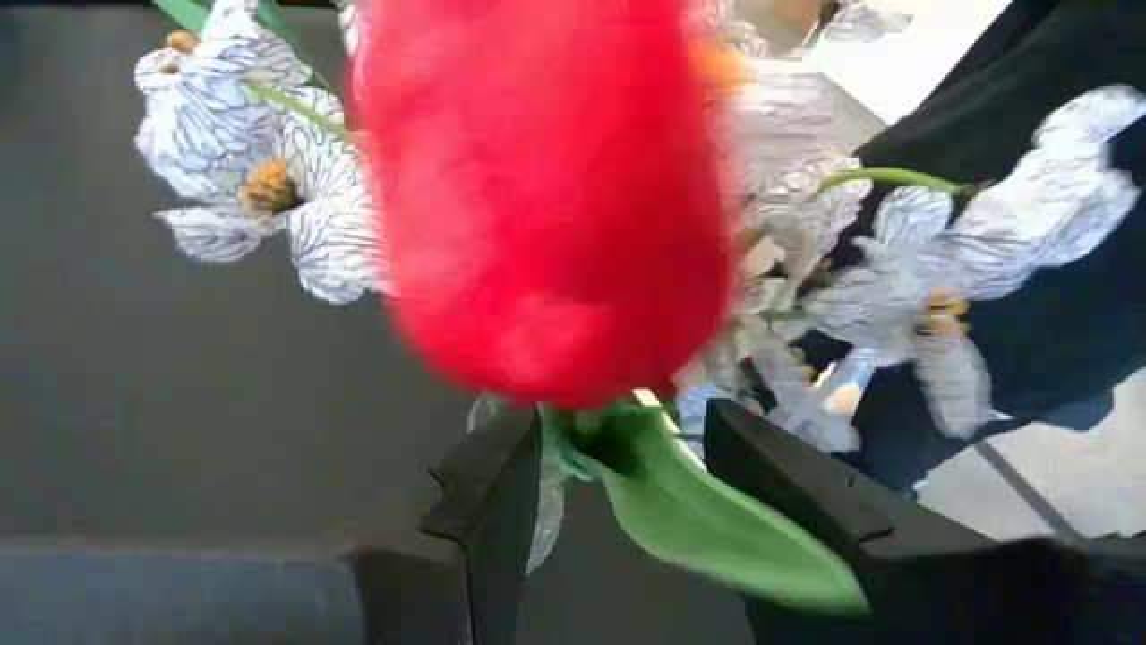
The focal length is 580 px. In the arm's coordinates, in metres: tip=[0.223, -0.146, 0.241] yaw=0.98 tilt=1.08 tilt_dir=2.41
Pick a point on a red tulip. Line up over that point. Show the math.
Red tulip: pixel (536, 197)
Going straight down, the gripper lands at: (630, 428)
Error right in the image ≈ -0.028 m
Error up in the image ≈ 0.000 m
Image right, in the arm's axes = (cos(yaw), sin(yaw)) = (cos(0.98), sin(0.98)) = (0.557, 0.830)
Image up, in the arm's axes = (-sin(yaw), cos(yaw)) = (-0.830, 0.557)
Move = error right × image right + error up × image up = -0.028 × (0.557, 0.830) + 0.000 × (-0.830, 0.557) = (-0.016, -0.023) m
Target = tip + move = (0.223, -0.146) + (-0.016, -0.023) = (0.207, -0.169) m
Length of the move = √((-0.016)² + (-0.023)²) = 0.028 m
Lined up before the move (within 0.02 m)? 0.028 ≥ 0.02, so no
